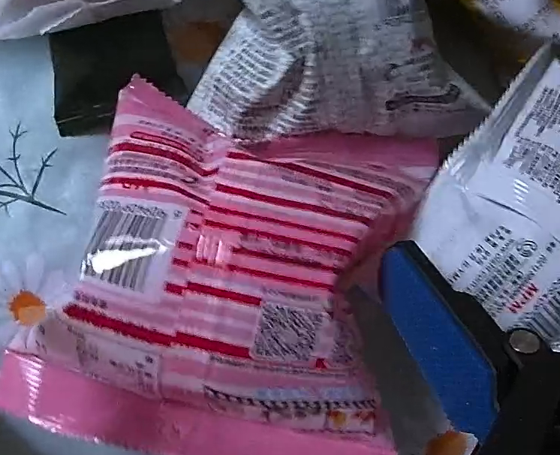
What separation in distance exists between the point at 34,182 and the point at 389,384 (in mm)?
157

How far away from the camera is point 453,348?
0.293 ft

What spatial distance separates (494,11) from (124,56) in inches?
6.08

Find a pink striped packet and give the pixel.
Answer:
(220, 299)

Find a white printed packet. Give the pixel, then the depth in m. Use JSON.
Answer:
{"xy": [558, 224], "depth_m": 0.120}

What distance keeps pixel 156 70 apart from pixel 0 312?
0.114 meters

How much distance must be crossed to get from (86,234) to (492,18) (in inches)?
7.22

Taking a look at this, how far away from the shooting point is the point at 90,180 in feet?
0.539

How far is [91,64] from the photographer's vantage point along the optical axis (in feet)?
0.530

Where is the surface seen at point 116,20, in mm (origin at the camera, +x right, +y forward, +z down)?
(-64, 163, -82)

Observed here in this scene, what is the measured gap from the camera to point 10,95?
161mm

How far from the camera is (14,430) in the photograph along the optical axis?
146 millimetres

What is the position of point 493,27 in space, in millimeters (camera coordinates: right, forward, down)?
(95, 169, -77)

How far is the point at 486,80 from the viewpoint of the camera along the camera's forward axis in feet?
0.650

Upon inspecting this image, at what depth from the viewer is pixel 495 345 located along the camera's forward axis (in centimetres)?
8.2

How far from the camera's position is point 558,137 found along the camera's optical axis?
0.444 feet
